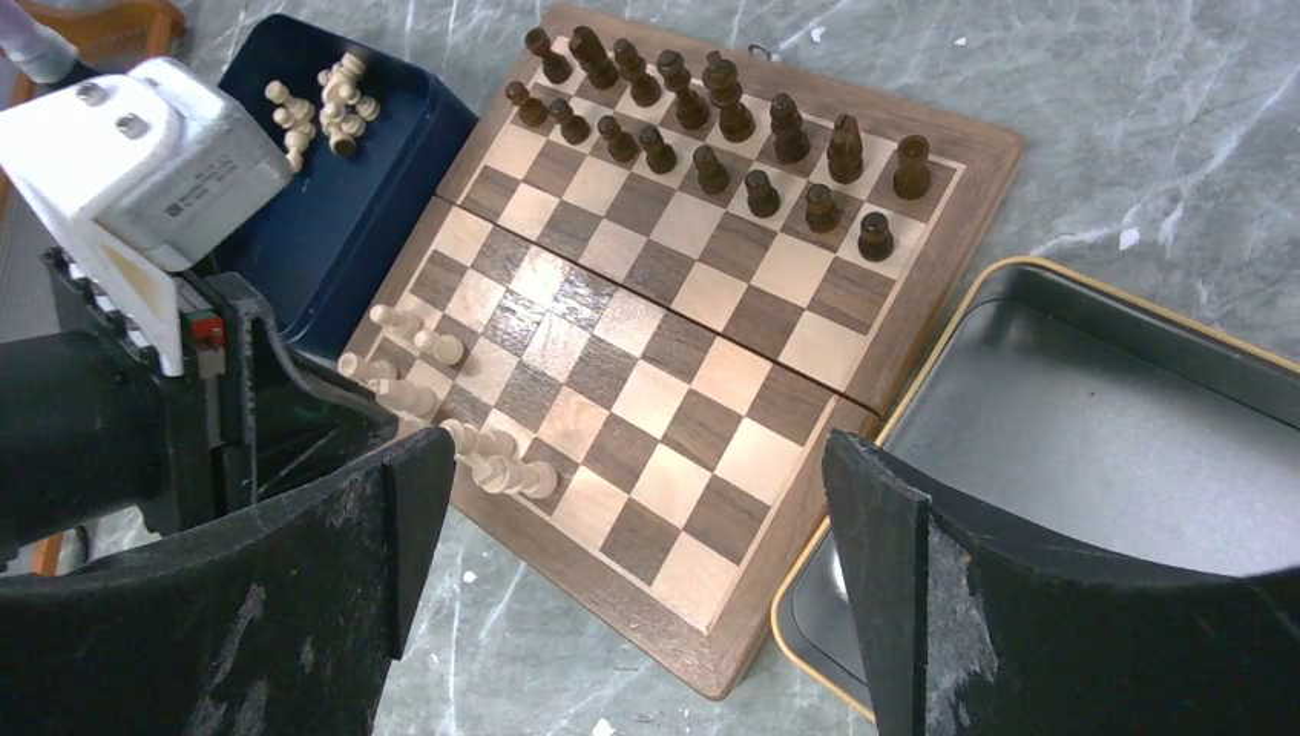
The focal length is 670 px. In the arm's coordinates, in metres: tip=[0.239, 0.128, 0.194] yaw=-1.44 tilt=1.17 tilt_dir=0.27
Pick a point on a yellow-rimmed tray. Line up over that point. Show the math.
Yellow-rimmed tray: pixel (1073, 399)
Going straight down, the gripper lands at: (767, 502)
Offset right in the image ≈ 0.131 m
Offset up in the image ≈ 0.041 m
Image right, in the arm's axes = (cos(yaw), sin(yaw)) = (cos(-1.44), sin(-1.44)) = (0.130, -0.991)
Image up, in the arm's axes = (-sin(yaw), cos(yaw)) = (0.991, 0.130)
Move = offset right × image right + offset up × image up = 0.131 × (0.130, -0.991) + 0.041 × (0.991, 0.130) = (0.058, -0.124) m
New position = tip + move = (0.239, 0.128) + (0.058, -0.124) = (0.297, 0.004) m
Distance to move = √(0.058² + (-0.124)²) = 0.137 m
Lined up before moving (within 0.02 m)? 0.137 ≥ 0.02, so no
